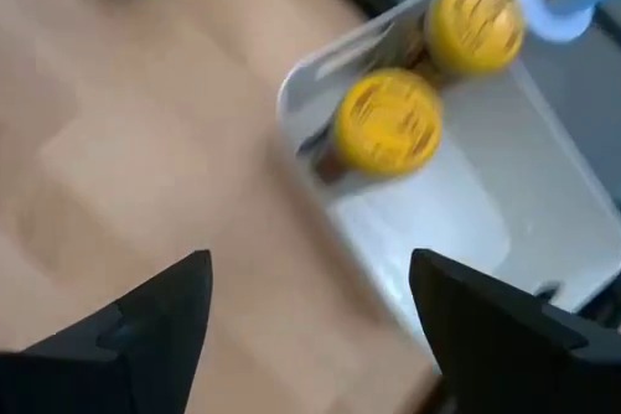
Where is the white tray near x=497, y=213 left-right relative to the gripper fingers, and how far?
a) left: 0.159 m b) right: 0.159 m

b

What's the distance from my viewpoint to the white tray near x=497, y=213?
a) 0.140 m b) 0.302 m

b

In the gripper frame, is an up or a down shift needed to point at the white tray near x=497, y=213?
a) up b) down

b

